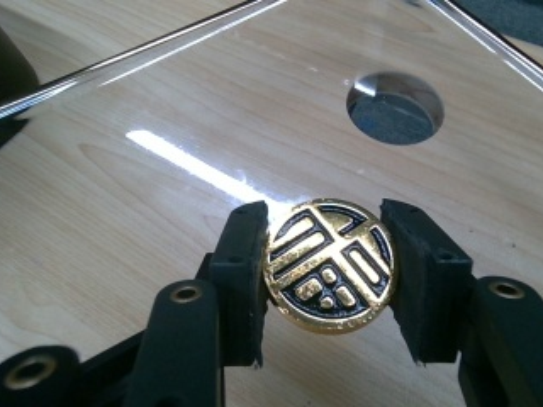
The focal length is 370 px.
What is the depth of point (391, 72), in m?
0.20
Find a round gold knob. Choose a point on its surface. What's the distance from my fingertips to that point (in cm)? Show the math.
Where the fingertips would meet: pixel (322, 225), depth ≈ 11.2 cm
Round gold knob: pixel (330, 268), depth ≈ 8.3 cm
Forward = object depth − fingertip depth = 8.3 − 11.2 = -2.9 cm
Right of the fingertips ≈ -0.1 cm
Down from the fingertips ≈ 0.8 cm
Straight-line distance = √(forward² + right² + down²) = √((-2.9)² + (-0.1)² + 0.8²) = 3.0 cm
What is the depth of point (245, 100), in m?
0.19
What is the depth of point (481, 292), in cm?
6.7
